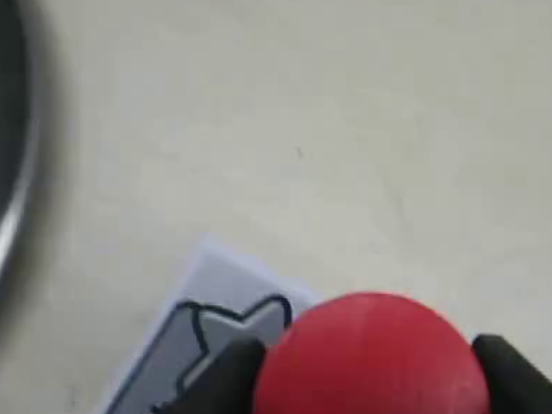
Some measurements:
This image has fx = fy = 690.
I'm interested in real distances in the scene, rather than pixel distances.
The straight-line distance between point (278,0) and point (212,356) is 4.7in.
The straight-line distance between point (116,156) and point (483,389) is 6.1in.
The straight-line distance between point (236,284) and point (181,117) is 2.3in.
